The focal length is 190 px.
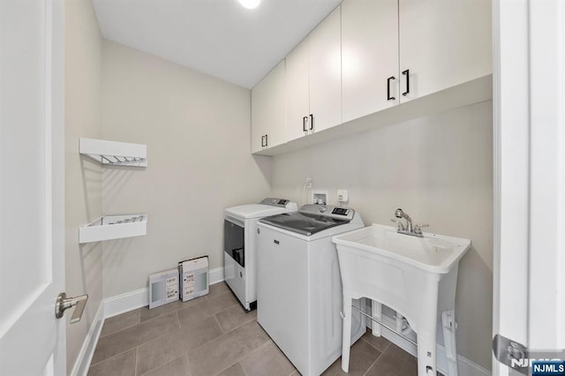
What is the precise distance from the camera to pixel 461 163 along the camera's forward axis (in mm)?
1161

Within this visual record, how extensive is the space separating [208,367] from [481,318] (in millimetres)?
1744

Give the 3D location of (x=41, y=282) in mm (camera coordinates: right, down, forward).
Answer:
(-604, 235, 466)

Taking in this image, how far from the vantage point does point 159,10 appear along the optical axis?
1.45m

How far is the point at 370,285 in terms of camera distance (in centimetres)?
110

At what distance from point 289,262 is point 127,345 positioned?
142cm

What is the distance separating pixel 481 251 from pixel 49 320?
1884mm

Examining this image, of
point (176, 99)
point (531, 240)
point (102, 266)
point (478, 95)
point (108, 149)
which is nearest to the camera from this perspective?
point (531, 240)

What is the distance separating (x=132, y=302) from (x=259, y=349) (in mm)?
1376

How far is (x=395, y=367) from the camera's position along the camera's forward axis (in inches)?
49.1

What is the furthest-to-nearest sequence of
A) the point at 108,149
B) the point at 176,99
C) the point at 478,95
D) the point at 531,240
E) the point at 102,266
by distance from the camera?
the point at 176,99 → the point at 102,266 → the point at 108,149 → the point at 478,95 → the point at 531,240

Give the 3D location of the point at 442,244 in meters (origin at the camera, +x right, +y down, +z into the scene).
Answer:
(1.01, 0.35, 1.18)

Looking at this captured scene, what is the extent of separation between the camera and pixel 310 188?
2.14 meters

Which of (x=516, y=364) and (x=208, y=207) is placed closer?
(x=516, y=364)

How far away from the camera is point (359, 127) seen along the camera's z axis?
153cm

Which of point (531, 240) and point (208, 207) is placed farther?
point (208, 207)

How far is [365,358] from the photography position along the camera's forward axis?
1312 mm

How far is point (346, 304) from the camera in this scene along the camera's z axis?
47.8 inches

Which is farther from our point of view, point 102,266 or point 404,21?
point 102,266

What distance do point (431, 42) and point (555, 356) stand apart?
4.08 feet

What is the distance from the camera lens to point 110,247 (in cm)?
176

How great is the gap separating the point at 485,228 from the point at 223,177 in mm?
2352

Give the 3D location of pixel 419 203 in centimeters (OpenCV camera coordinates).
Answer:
(98, 11, 133)
